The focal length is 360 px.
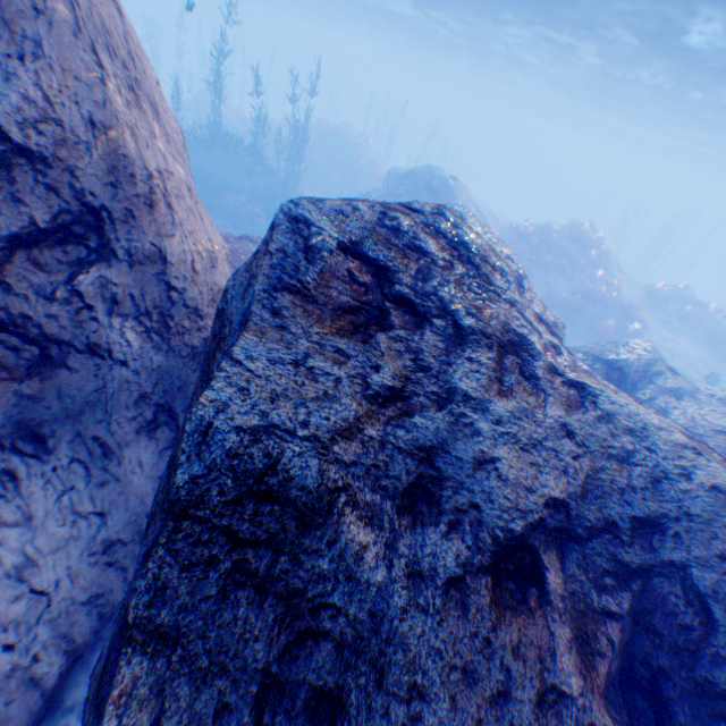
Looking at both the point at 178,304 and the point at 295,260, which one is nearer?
the point at 295,260

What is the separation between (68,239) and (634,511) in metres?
6.11

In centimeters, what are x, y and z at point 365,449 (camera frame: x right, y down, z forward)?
(2, 63, 263)

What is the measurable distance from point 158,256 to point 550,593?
195 inches

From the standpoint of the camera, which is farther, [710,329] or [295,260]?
[710,329]

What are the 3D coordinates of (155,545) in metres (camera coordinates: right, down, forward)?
(-1.23, 1.09, 2.16)

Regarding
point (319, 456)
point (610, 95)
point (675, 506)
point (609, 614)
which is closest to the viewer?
point (319, 456)

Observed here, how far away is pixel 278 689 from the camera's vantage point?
2.38m

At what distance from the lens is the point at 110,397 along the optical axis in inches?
150

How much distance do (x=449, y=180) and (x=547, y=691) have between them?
2171cm

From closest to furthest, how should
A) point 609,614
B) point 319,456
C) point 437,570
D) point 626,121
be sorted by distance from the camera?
point 319,456 → point 437,570 → point 609,614 → point 626,121

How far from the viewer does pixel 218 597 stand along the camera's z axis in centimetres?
224

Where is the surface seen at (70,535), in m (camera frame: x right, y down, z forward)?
(-2.86, 1.69, 3.55)

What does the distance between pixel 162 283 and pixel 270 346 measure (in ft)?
6.94

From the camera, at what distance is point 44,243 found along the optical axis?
129 inches

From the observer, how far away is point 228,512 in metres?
2.25

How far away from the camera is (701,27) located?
1461 cm

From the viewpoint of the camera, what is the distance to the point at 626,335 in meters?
19.4

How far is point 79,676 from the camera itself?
3.41m

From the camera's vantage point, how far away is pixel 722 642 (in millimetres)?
3266

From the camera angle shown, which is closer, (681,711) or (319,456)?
(319,456)

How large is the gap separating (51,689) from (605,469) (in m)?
5.59

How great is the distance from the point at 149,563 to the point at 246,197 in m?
21.8
